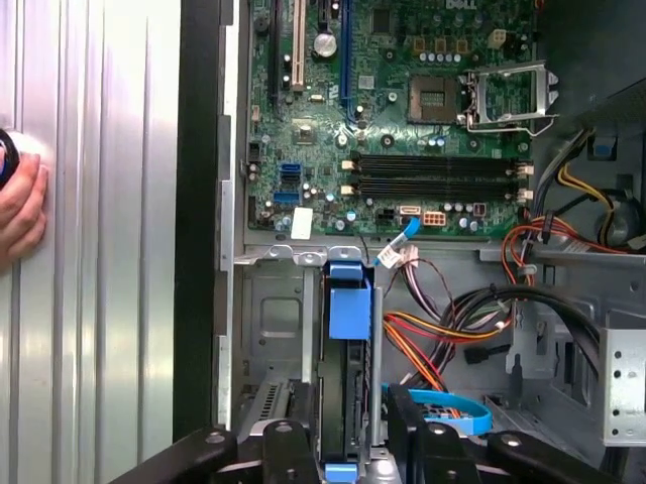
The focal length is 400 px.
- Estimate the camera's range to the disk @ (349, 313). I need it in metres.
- around 0.205 metres
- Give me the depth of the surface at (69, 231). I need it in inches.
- around 14.3 inches
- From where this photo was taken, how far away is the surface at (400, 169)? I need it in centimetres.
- around 33.8 centimetres
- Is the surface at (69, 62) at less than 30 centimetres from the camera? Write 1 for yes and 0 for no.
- 0
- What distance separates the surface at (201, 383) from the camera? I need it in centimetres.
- around 18.9 centimetres
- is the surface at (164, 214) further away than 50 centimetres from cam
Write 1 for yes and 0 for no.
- 0
